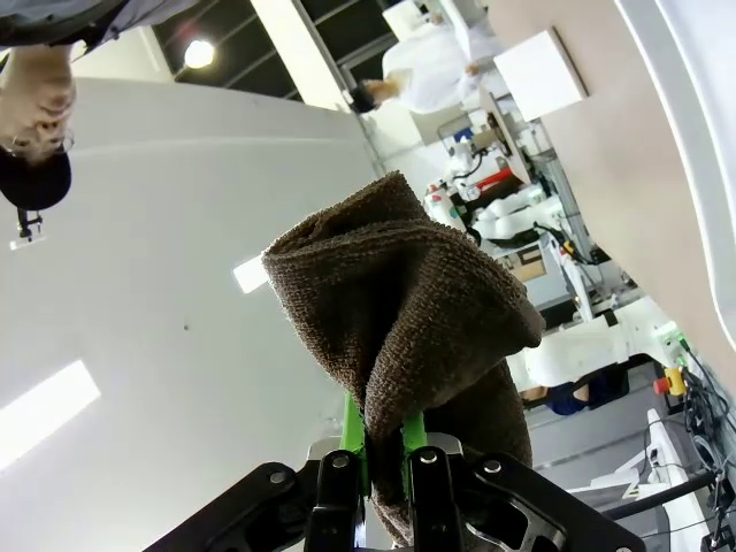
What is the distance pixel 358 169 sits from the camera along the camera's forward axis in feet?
16.87

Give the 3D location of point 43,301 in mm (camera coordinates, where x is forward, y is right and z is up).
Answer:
(1352, -1331, -67)

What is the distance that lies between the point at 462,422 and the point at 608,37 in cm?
39.1

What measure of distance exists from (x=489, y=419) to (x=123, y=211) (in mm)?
2204

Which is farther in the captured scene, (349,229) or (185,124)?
(185,124)

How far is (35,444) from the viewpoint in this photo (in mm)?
1125

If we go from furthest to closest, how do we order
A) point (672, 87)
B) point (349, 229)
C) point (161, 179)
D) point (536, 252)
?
point (536, 252)
point (161, 179)
point (672, 87)
point (349, 229)

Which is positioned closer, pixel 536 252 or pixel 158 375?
pixel 158 375

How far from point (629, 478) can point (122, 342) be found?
196.3 cm

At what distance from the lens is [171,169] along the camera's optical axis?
2.28m

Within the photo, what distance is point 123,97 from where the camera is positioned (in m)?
2.03

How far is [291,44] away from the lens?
5195mm

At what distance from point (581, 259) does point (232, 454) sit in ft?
7.17

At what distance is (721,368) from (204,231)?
2478 mm

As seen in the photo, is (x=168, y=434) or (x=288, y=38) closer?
(x=168, y=434)

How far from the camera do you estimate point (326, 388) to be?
2.90 meters

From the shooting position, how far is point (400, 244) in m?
0.11

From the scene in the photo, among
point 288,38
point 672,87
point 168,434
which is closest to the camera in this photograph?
point 672,87

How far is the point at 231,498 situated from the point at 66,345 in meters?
1.79

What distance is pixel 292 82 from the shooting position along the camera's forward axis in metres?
5.37

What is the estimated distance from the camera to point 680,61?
0.653ft

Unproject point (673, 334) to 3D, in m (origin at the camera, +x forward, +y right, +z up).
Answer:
(0.715, 0.644, -0.102)

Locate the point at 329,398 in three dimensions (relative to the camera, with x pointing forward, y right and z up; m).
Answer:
(2.874, -0.270, -0.794)
